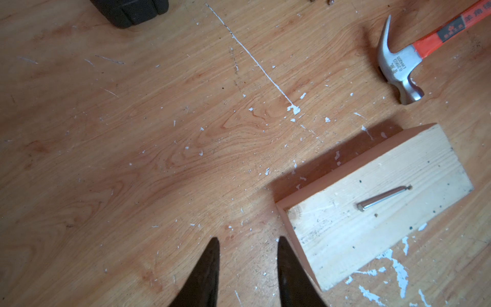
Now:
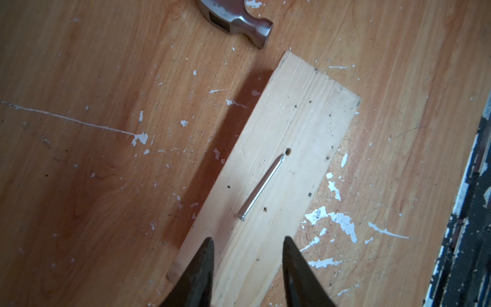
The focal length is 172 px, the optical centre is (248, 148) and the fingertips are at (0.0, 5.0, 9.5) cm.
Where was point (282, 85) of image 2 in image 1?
[426, 142]
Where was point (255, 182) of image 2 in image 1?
[378, 191]
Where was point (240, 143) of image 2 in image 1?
[382, 158]
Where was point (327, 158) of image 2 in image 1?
[433, 211]
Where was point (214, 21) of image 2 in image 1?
[382, 73]
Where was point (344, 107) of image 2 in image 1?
[460, 186]
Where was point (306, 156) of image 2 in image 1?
[419, 199]
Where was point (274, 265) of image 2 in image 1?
[362, 260]
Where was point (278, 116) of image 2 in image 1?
[414, 159]
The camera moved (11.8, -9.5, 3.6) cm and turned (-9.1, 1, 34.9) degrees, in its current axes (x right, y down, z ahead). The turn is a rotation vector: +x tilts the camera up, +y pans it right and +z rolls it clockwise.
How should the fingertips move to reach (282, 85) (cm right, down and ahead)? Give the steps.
Match in image 1: (426, 142)
Lens distortion: small
Corrected for the turn = (426, 142) rotated by (9.1, -1, -34.9) degrees = (387, 10)
Disparity in x = 387 − 282 = 105 px
Pixels from centre = 387 − 248 = 139 px
Depth = (focal length × move right − pixels from centre × move ahead) / disparity = (172 × 11.8 − 139 × 3.6) / 105 = (2029.6 − 500.4) / 105 = 1529.2 / 105 = 14.6 cm
Right of the camera ≈ 2.9 cm
Down from the camera ≈ -5.0 cm
Offset = (right, down, depth) − fingertips = (2.9, -5.0, 14.6) − (0.0, 5.0, 9.5) = (2.9, -10.0, 5.1) cm
Would the fingertips close on that exact spot? no
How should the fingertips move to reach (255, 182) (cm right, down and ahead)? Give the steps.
Match in image 1: (378, 191)
Lens distortion: small
Corrected for the turn = (378, 191) rotated by (9.1, -1, -34.9) degrees = (368, 84)
Disparity in x = 368 − 255 = 113 px
Pixels from centre = 368 − 248 = 120 px
Depth = (focal length × move right − pixels from centre × move ahead) / disparity = (172 × 11.8 − 120 × 3.6) / 113 = (2029.6 − 432) / 113 = 1597.6 / 113 = 14.1 cm
Right of the camera ≈ 0.5 cm
Down from the camera ≈ 2.6 cm
Offset = (right, down, depth) − fingertips = (0.5, 2.6, 14.1) − (0.0, 5.0, 9.5) = (0.5, -2.4, 4.6) cm
Would the fingertips close on that exact spot? no
